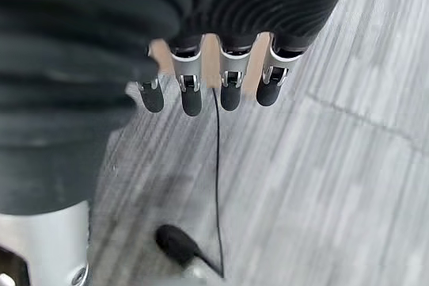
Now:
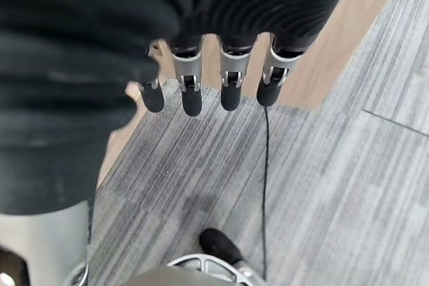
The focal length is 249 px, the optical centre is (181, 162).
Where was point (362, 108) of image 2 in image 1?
[305, 93]
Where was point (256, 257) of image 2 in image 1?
[213, 249]
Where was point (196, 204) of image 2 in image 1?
[149, 200]
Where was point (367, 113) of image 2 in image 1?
[310, 98]
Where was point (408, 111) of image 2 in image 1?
[347, 94]
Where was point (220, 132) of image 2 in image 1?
[169, 122]
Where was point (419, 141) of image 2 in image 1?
[355, 124]
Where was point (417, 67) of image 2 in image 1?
[355, 51]
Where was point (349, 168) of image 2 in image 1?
[295, 153]
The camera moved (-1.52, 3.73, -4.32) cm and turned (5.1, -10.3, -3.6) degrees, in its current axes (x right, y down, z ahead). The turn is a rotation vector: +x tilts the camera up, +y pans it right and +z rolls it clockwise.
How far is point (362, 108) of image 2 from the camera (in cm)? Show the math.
In image 1: (305, 93)
Lens distortion: small
Corrected for the turn = (305, 93) rotated by (-5.1, 10.3, 3.6) degrees = (368, 120)
Shift in y = 120 - 108 = 12 px
Pixels from centre = 120 - 162 = -42 px
Depth = (focal length · move down - pixels from centre · move ahead) / shift = (249 · 3.73 - (-42) · (-4.32)) / 12 = (928.77 - 181.44) / 12 = 747.33 / 12 = 62.3 cm
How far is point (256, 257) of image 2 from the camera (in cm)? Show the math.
In image 1: (213, 249)
Lens distortion: small
Corrected for the turn = (213, 249) rotated by (-5.1, 10.3, 3.6) degrees = (255, 282)
Shift in y = 282 - 257 = 25 px
Pixels from centre = 282 - 162 = 120 px
Depth = (focal length · move down - pixels from centre · move ahead) / shift = (249 · 3.73 - 120 · (-4.32)) / 25 = (928.77 - (-518.4)) / 25 = 1447.17 / 25 = 57.9 cm
